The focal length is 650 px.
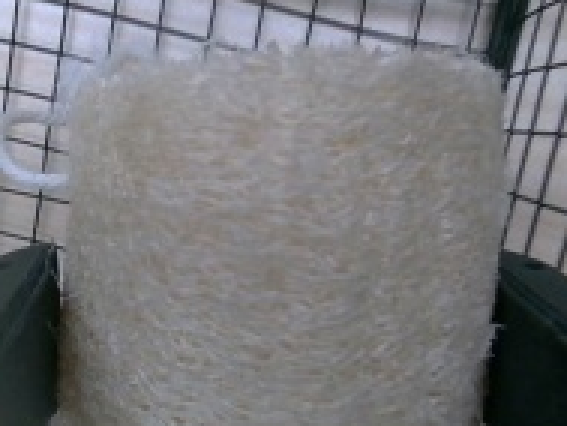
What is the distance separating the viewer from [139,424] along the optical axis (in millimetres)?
73

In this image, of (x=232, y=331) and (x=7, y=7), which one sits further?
(x=7, y=7)

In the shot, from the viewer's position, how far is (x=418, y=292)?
0.074m

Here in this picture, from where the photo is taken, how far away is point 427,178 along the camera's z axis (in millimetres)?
73

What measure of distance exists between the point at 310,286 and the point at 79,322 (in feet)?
0.098

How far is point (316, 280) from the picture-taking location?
70 mm

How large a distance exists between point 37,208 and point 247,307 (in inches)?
4.78

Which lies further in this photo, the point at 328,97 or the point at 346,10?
the point at 346,10

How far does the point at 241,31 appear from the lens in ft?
0.550

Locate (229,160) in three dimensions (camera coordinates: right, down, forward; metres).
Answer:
(-0.006, -0.005, 0.068)

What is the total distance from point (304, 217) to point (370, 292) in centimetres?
1.1

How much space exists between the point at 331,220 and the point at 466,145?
18 millimetres

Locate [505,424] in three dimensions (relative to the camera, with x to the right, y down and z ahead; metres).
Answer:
(0.029, 0.028, 0.088)

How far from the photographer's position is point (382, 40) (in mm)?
168

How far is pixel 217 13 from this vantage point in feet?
0.548

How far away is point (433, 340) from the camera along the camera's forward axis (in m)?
0.076

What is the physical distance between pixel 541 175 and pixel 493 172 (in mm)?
102

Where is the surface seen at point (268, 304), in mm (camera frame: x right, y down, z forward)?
(-2, 10, 69)

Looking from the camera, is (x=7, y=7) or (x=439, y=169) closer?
(x=439, y=169)

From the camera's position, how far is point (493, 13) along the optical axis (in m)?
0.169
